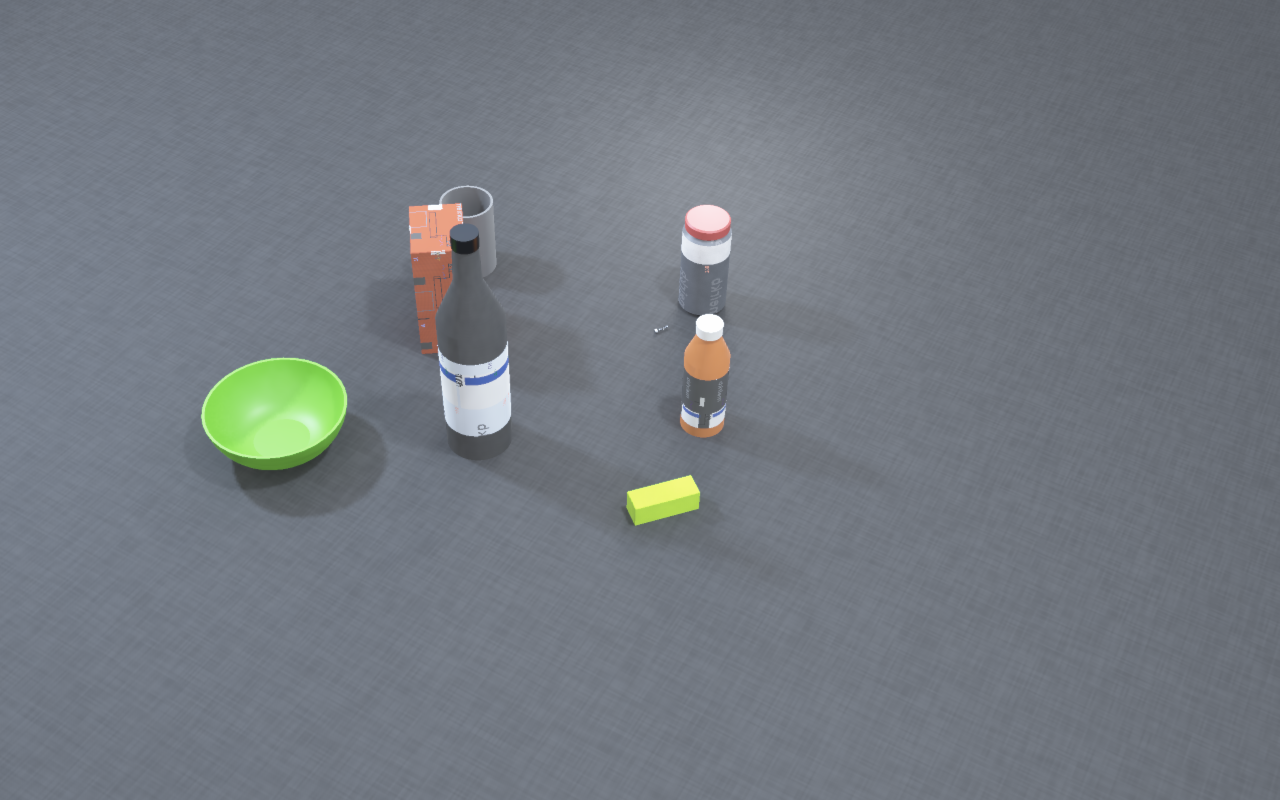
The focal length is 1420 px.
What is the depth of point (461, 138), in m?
2.089
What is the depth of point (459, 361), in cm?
152.5
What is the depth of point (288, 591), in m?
1.493
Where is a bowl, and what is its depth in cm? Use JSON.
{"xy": [275, 413], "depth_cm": 167.0}
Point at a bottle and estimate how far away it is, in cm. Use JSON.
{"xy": [473, 355], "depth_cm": 151.8}
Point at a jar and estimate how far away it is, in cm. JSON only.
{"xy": [705, 260], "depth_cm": 175.0}
